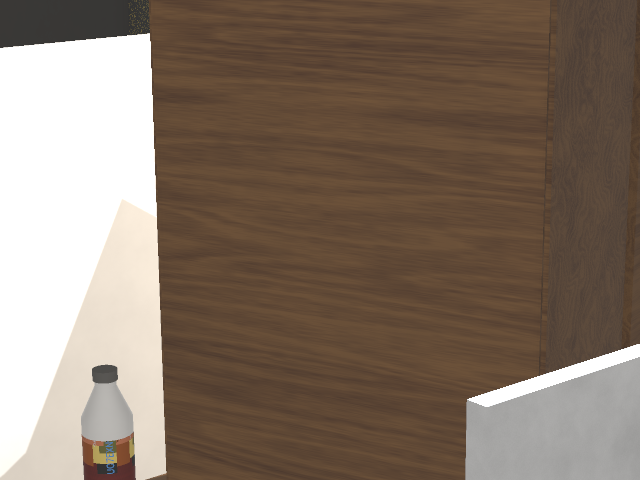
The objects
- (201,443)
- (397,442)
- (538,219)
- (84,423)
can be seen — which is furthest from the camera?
(84,423)

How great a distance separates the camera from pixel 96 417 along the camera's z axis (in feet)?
5.747

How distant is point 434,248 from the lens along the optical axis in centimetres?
137.4

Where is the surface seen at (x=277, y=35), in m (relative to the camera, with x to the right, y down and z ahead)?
(-0.040, -0.193, 1.403)

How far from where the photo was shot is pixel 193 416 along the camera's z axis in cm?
155.7

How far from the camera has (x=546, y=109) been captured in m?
1.290

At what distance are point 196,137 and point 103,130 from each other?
1.886 ft

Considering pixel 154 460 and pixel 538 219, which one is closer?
pixel 538 219

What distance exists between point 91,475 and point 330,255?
516 mm

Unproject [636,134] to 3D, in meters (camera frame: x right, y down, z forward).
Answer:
(0.319, -0.106, 1.499)

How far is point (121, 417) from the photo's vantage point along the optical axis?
1.758m

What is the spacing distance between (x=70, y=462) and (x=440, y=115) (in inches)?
38.49

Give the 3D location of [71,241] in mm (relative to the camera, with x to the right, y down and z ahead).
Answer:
(-338, 2, 2023)

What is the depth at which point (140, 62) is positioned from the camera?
6.683 feet

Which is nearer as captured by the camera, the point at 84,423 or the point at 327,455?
the point at 327,455

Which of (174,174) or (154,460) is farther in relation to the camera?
(154,460)

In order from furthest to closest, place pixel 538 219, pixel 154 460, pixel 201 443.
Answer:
1. pixel 154 460
2. pixel 201 443
3. pixel 538 219

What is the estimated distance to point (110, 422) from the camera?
175.0 cm

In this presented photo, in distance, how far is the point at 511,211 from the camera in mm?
1328

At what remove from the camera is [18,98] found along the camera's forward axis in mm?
1931

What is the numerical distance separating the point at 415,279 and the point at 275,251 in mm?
152

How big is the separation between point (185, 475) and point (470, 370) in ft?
1.203

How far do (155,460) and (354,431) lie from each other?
2.575 ft
